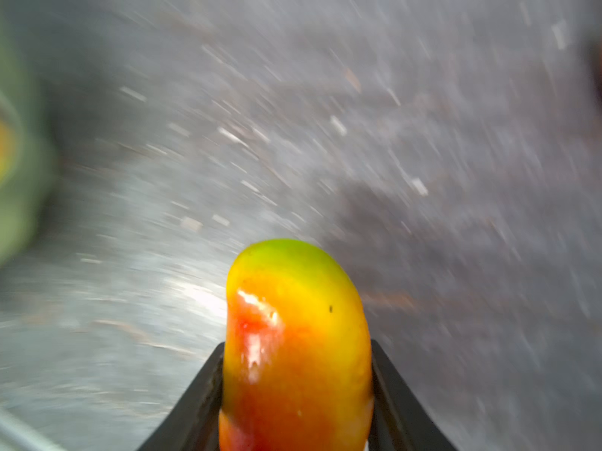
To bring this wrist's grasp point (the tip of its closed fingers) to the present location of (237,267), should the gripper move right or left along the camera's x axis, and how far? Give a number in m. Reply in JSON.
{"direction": "left", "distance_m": 0.018}

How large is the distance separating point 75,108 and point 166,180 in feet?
0.287

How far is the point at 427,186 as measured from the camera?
134 mm

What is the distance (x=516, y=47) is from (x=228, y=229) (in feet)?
0.585

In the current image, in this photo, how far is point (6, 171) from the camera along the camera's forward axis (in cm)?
11.6

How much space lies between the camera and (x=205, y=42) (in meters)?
0.155

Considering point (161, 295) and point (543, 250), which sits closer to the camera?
point (543, 250)

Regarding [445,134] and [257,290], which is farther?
[445,134]

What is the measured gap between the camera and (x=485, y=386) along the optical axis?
0.129 meters

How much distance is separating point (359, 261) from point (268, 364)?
0.272 ft

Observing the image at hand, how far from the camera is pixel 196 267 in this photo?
155mm

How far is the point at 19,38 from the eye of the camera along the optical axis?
17.9 centimetres

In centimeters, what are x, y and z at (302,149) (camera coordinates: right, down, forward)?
(0.1, -4.2, 14.4)

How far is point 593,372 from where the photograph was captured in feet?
0.400

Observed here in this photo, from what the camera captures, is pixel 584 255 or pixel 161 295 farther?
pixel 161 295

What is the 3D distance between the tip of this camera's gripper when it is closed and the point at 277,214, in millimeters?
74

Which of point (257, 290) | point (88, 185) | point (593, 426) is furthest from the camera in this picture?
point (88, 185)

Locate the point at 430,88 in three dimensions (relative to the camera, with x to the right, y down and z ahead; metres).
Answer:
(0.069, -0.069, 0.133)

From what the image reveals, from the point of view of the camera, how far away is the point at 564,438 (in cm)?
12.4

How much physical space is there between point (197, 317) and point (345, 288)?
0.112 metres

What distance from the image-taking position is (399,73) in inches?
5.35

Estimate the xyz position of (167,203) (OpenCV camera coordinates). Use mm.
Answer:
(-84, -13, 158)

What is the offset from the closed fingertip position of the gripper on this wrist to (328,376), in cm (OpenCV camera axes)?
(0.9, -0.9, -2.8)

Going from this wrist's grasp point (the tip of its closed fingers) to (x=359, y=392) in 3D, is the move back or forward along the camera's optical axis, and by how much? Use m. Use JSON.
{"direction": "back", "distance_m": 0.023}

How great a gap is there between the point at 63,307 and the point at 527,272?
0.275 meters

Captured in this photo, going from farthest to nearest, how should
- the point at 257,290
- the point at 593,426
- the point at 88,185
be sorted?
the point at 88,185, the point at 593,426, the point at 257,290

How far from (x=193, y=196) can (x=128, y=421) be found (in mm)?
138
